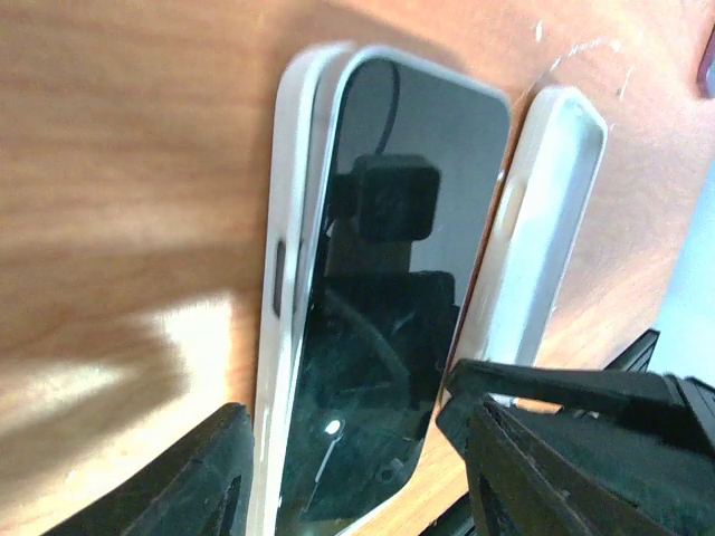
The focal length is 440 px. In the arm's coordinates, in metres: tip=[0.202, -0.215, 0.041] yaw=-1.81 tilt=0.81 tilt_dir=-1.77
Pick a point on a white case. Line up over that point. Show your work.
White case: pixel (562, 142)
Where the gripper would land: (302, 389)
Offset right in the image ≈ 0.165 m
Offset up in the image ≈ 0.043 m
Image right, in the arm's axes = (cos(yaw), sin(yaw)) = (cos(-1.81), sin(-1.81)) = (-0.237, -0.972)
Image up, in the arm's axes = (-sin(yaw), cos(yaw)) = (0.972, -0.237)
Move = offset right × image right + offset up × image up = 0.165 × (-0.237, -0.972) + 0.043 × (0.972, -0.237) = (0.003, -0.171) m
New position = tip + move = (0.202, -0.215) + (0.003, -0.171) = (0.205, -0.386) m
Distance to move = √(0.003² + (-0.171)²) = 0.171 m
Lined up before the move (within 0.02 m)? 0.171 ≥ 0.02, so no
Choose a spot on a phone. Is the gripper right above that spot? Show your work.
Phone: pixel (408, 134)
Where the gripper would land: (302, 389)
Offset right in the image ≈ 0.033 m
Offset up in the image ≈ 0.059 m
Image right, in the arm's axes = (cos(yaw), sin(yaw)) = (cos(-1.81), sin(-1.81)) = (-0.237, -0.972)
Image up, in the arm's axes = (-sin(yaw), cos(yaw)) = (0.972, -0.237)
Move = offset right × image right + offset up × image up = 0.033 × (-0.237, -0.972) + 0.059 × (0.972, -0.237) = (0.050, -0.046) m
New position = tip + move = (0.202, -0.215) + (0.050, -0.046) = (0.252, -0.261) m
Distance to move = √(0.050² + (-0.046)²) = 0.068 m
Lined up (within 0.02 m)? 0.068 ≥ 0.02, so no
